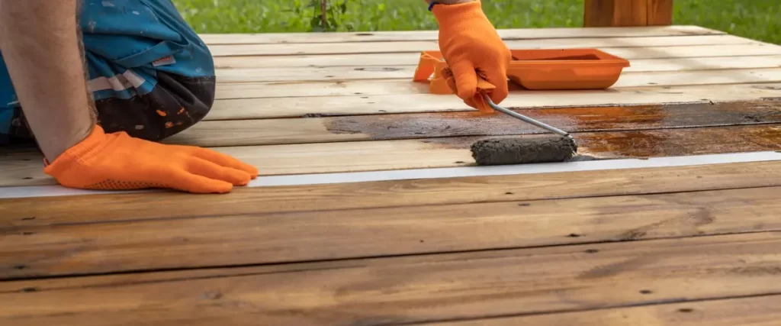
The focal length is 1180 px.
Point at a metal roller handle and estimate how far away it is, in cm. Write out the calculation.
Position in the image: (525, 118)
Opposite edges: (480, 93), (571, 137)
Size in the image = √((571 − 480)² + (137 − 93)²) = 101 px
Real size ≈ 12.0 cm
Distance = focal length × real size / size in the image = 1180 × 12.0 / 101 = 140.2 cm
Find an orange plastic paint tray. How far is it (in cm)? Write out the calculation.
Position in the image: (541, 69)
Opposite edges: (415, 73), (628, 66)
Size in the image = √((628 − 415)² + (73 − 66)²) = 213 px
Real size ≈ 31.5 cm
Distance = focal length × real size / size in the image = 1180 × 31.5 / 213 = 174.5 cm
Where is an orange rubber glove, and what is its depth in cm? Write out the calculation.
Position in the image: (145, 165)
Opposite edges: (49, 165), (256, 172)
Size in the image = √((256 − 49)² + (172 − 165)²) = 207 px
Real size ≈ 22.3 cm
Distance = focal length × real size / size in the image = 1180 × 22.3 / 207 = 127.1 cm
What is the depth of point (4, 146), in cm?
144.5
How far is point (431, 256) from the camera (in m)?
1.119
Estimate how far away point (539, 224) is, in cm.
118.2
